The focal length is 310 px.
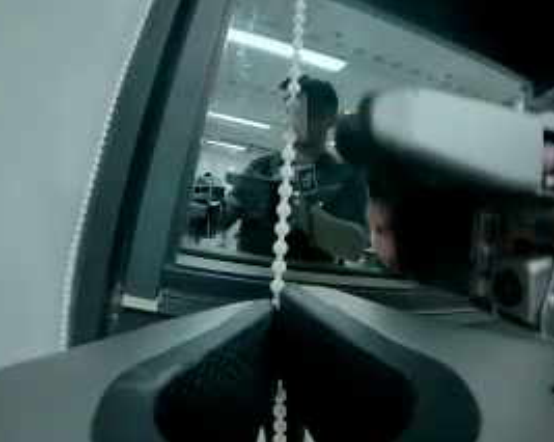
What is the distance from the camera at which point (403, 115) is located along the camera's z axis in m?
0.108

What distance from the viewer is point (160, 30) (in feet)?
0.738

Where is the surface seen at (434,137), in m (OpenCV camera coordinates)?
(0.061, -0.030, 0.109)

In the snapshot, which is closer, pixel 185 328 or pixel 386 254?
pixel 185 328

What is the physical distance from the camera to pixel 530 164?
10.8 cm

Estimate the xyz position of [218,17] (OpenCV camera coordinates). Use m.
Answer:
(-0.060, -0.203, 0.268)

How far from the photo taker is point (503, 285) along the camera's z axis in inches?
5.99

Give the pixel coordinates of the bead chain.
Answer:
(289, 115)

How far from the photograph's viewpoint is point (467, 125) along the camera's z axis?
4.21 inches

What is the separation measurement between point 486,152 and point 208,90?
24.8 centimetres

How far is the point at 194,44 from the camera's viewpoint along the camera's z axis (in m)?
0.265

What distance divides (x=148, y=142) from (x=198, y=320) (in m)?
0.218

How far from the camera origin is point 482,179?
11.2 centimetres

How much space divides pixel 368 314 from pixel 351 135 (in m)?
0.071

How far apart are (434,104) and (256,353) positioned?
0.355 ft

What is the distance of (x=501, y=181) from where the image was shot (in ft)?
0.362

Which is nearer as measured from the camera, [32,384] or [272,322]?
[32,384]

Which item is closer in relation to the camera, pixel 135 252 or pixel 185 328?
pixel 185 328
